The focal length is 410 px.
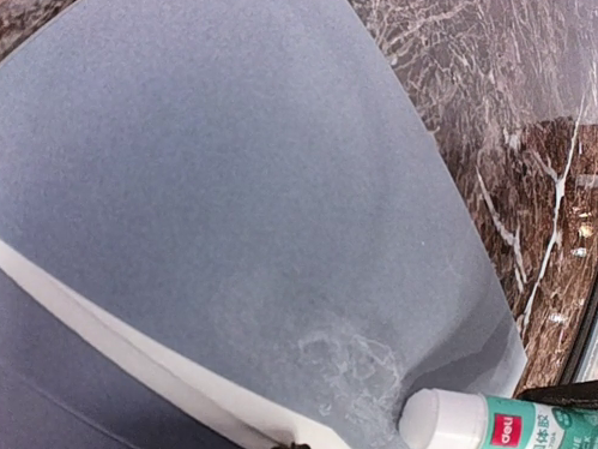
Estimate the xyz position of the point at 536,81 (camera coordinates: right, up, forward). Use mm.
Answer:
(120, 73, 176)

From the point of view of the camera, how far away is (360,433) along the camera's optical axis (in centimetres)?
10.5

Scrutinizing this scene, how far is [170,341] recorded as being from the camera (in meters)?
0.073

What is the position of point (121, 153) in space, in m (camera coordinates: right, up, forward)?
(-0.031, 0.013, 0.067)

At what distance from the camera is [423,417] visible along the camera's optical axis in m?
0.107

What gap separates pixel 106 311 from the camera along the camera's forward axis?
0.216 feet

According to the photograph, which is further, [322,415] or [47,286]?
[322,415]

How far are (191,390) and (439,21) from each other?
0.437ft

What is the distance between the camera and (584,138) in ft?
0.761

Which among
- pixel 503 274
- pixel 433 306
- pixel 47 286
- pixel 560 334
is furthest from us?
pixel 560 334

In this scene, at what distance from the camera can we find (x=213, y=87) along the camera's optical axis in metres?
0.077

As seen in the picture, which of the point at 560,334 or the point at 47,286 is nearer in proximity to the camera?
the point at 47,286

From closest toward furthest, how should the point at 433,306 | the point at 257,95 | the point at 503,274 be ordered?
the point at 257,95
the point at 433,306
the point at 503,274

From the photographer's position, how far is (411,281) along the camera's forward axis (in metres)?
0.115

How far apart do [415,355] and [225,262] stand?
0.230 feet

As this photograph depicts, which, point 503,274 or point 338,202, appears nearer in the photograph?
point 338,202

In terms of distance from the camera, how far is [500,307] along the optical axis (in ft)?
0.499

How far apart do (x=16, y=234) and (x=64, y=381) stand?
27 millimetres

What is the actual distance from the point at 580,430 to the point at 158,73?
0.487 feet

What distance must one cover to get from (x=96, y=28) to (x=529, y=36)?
198mm

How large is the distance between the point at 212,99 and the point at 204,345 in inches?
1.91

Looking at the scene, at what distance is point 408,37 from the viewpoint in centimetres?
11.4

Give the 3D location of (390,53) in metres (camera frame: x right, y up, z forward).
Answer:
(0.026, 0.049, 0.109)
